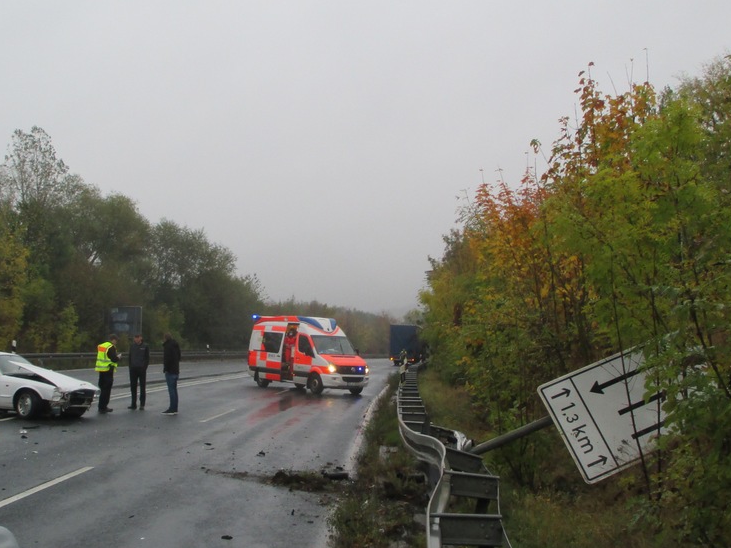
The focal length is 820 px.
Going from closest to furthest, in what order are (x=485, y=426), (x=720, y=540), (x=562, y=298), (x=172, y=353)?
(x=720, y=540)
(x=562, y=298)
(x=485, y=426)
(x=172, y=353)

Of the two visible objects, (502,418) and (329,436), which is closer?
(502,418)

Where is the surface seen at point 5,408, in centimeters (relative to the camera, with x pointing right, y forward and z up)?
(-797, 1753, -298)

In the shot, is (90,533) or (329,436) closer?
(90,533)

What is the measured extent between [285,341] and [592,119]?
71.3ft

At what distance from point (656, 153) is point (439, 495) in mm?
3031

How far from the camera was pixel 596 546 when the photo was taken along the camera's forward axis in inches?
263

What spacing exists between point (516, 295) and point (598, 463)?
4.80 metres

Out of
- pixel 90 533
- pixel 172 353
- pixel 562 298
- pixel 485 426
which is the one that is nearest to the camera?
pixel 90 533

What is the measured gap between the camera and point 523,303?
10.5 meters

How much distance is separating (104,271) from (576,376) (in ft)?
195

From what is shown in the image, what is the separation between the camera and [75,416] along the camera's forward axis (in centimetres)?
1831

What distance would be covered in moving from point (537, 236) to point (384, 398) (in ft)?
52.1

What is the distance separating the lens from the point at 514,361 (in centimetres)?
1033

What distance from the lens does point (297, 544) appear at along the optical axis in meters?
8.51

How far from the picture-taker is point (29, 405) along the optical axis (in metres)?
17.3

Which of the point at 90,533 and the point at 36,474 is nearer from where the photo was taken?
the point at 90,533

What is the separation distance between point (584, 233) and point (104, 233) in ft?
234

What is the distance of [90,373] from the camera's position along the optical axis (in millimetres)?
34313

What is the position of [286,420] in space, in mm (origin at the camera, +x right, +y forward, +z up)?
(-1971, 20150, -3632)

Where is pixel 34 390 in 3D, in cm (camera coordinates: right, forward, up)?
(-720, 1728, -254)

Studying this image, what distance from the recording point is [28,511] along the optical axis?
9.08m

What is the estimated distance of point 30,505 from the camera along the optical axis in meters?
9.37
